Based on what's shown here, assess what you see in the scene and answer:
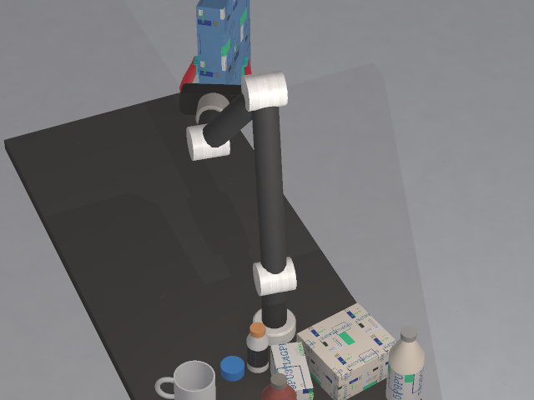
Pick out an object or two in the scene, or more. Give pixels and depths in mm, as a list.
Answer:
- cylinder (232, 368): 3157 mm
- box (223, 40): 3258 mm

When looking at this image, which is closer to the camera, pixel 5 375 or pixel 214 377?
pixel 214 377

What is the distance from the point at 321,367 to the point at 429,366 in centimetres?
100.1

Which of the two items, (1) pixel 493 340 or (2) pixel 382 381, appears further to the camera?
(1) pixel 493 340

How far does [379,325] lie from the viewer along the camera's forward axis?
3.167 metres

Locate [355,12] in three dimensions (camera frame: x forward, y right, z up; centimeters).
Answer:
(517.8, 27.9, 59.6)

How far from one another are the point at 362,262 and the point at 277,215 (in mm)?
1306

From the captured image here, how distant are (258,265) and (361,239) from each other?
1300 mm

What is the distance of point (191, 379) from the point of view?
312.3 centimetres

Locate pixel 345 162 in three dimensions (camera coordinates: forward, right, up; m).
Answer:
(4.637, 0.224, 0.105)

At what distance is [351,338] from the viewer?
3.140 metres

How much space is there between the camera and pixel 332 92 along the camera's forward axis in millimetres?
4876

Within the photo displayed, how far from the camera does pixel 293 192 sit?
4.545 meters

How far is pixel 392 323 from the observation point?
4.173 meters

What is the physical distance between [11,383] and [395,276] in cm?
103.7

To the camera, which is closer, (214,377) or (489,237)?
(214,377)

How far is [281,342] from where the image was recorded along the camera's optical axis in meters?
3.223

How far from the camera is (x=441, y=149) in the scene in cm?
468.1
